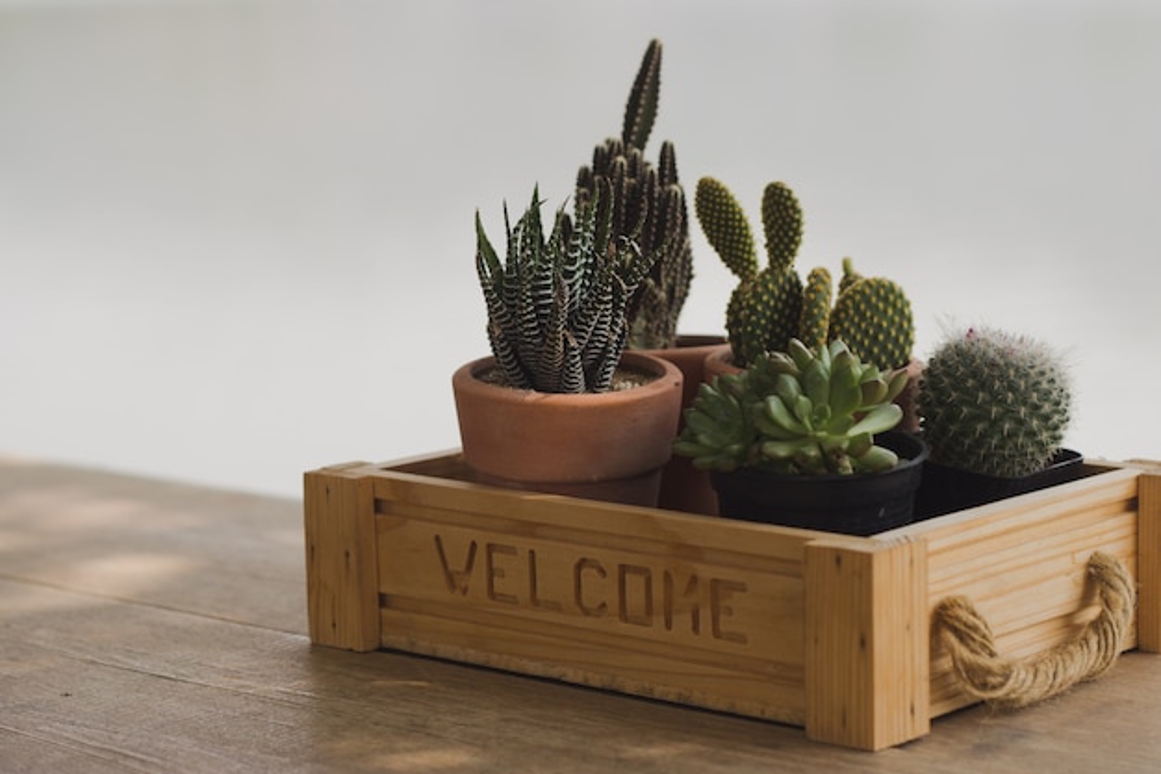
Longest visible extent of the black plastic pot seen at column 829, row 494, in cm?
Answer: 7 cm
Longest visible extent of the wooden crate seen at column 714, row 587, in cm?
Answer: 31 cm
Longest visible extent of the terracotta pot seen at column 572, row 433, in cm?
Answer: 8 cm
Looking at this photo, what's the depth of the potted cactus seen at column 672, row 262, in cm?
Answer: 104 cm
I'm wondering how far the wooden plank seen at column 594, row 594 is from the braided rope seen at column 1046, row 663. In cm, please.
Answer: 16 cm
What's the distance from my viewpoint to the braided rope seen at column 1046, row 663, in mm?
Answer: 862 mm
